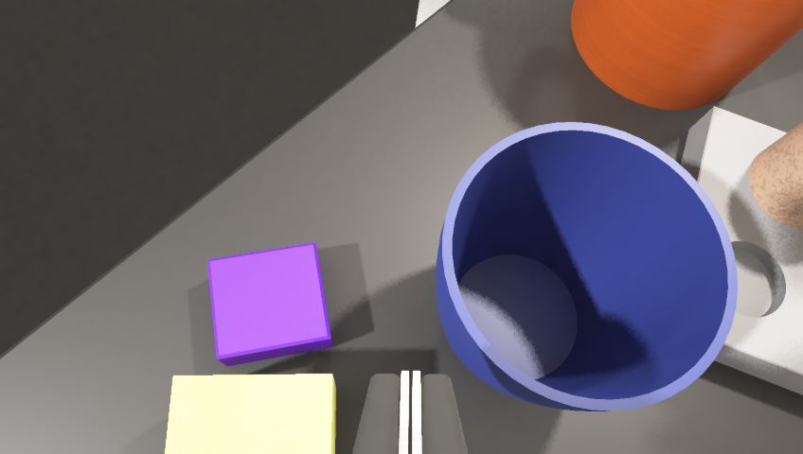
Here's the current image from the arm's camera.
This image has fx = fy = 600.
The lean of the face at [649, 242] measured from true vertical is 7°.
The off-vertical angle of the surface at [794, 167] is 0°.
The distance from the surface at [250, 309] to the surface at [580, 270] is 5 inches.
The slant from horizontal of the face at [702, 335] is 88°.
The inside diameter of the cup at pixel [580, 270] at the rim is 3 inches.
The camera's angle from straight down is 20°.
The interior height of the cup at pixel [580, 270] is 3 inches.
